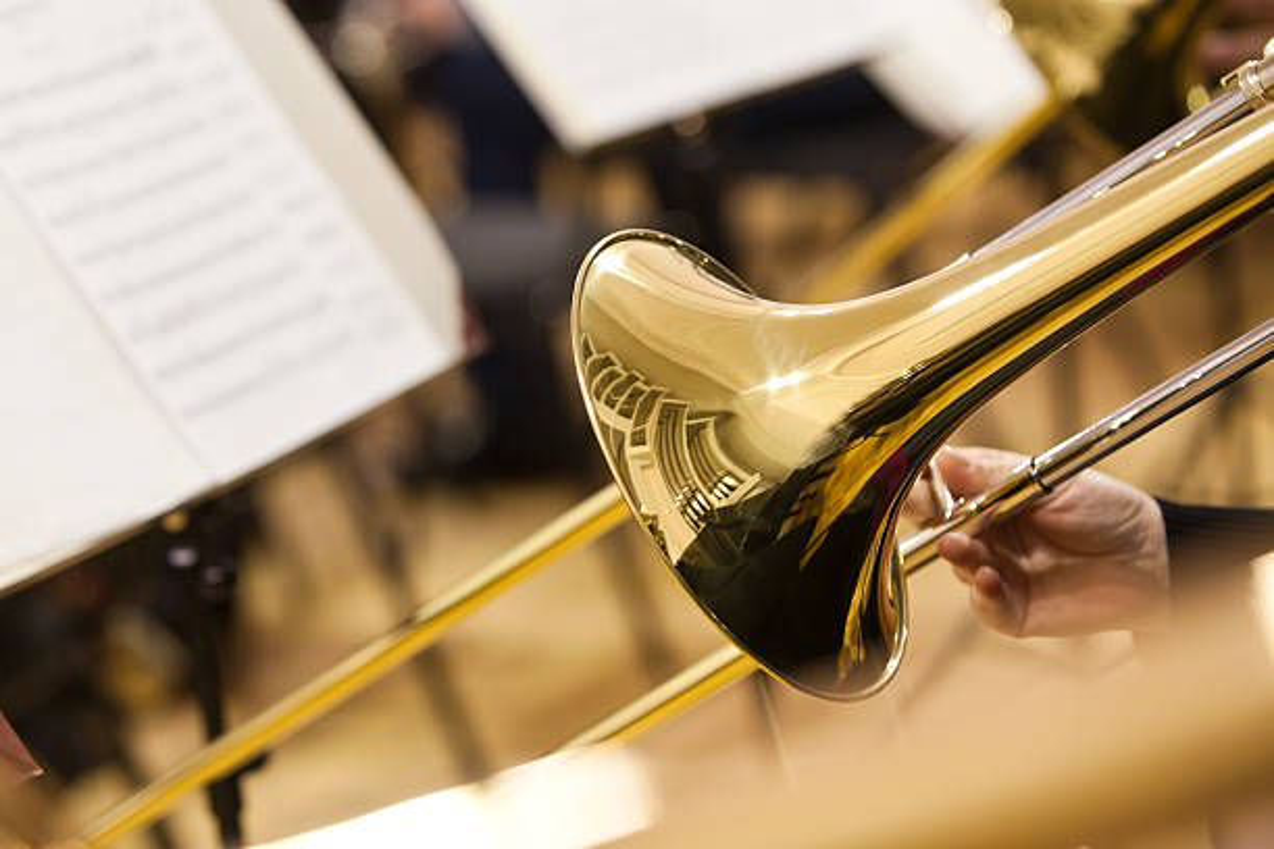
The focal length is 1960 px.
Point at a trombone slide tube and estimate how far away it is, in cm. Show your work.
Pixel: (1093, 444)
Opposite edges: (902, 560), (1272, 336)
Size in pixels = sqrt((1272 - 902)^2 + (560 - 336)^2) = 433 px
Real size ≈ 19.0 cm
Depth = focal length * real size / size in pixels = 1960 * 19.0 / 433 = 86.0 cm
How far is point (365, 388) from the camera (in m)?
1.037
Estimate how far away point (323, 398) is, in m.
1.023
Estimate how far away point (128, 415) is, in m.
0.969
